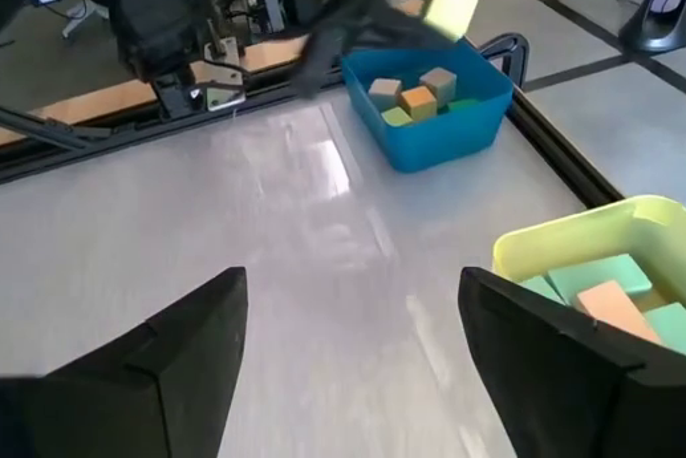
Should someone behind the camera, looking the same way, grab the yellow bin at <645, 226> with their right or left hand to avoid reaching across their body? right
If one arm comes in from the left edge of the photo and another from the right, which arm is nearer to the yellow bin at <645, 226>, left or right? right
